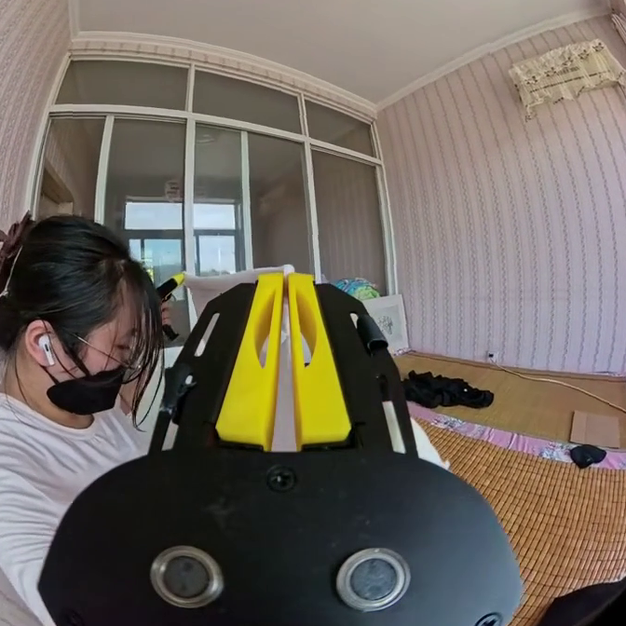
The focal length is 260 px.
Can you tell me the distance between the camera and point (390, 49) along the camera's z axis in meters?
1.29

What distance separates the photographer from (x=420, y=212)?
6.979 feet

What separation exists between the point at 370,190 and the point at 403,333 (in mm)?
1374

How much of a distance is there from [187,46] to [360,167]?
1.78 meters

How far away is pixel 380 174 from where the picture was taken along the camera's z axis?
90.13 inches

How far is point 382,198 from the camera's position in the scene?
233.7 cm

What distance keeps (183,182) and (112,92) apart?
790 millimetres

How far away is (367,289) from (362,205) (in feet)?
2.54

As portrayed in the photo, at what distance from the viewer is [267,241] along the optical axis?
173.3cm

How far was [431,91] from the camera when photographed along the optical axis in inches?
65.47

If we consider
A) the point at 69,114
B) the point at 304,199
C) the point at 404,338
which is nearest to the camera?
the point at 69,114

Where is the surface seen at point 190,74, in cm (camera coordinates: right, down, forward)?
(-77.7, -156.7, 112.8)

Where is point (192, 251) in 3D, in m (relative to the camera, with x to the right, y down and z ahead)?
(-0.703, -0.345, 1.385)

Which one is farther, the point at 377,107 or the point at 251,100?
the point at 377,107

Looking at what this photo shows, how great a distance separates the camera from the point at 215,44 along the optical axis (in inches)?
41.92

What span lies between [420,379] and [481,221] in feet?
4.11

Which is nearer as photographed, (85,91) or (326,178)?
(85,91)

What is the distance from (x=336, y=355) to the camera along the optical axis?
81mm

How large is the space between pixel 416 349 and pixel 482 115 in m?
2.08

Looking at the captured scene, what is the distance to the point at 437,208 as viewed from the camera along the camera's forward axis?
1991 mm

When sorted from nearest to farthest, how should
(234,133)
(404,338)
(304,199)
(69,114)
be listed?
1. (69,114)
2. (234,133)
3. (304,199)
4. (404,338)

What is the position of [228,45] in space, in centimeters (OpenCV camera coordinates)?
(-51.7, -179.4, 109.7)

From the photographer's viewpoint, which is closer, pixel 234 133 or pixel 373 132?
pixel 234 133
